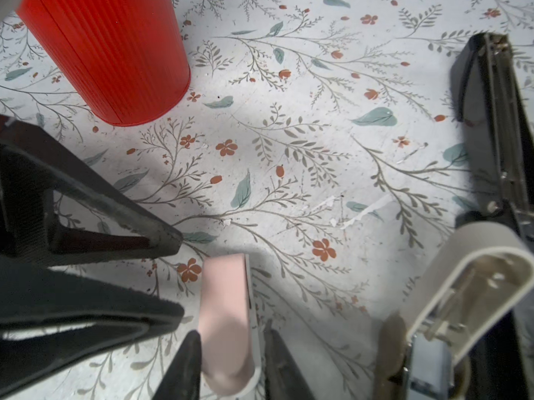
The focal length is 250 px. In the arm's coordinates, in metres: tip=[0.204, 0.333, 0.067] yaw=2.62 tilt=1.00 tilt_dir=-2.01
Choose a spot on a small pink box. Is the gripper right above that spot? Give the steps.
Small pink box: at (223, 304)
Spot straight below the gripper: (233, 345)
Gap right in the picture ≈ -0.005 m
Gap up in the picture ≈ 0.016 m
Picture right, in the arm's axes = (cos(yaw), sin(yaw)) = (cos(2.62), sin(2.62)) = (-0.867, 0.498)
Picture up, in the arm's axes = (-sin(yaw), cos(yaw)) = (-0.498, -0.867)
Move = gap right * picture right + gap up * picture up = -0.005 * (-0.867, 0.498) + 0.016 * (-0.498, -0.867) = (-0.004, -0.016) m
New position = tip + move = (0.204, 0.333) + (-0.004, -0.016) = (0.200, 0.317) m
Distance to move = sqrt((-0.004)^2 + (-0.016)^2) = 0.016 m
Lined up (within 0.02 m)? 0.016 < 0.02, so yes
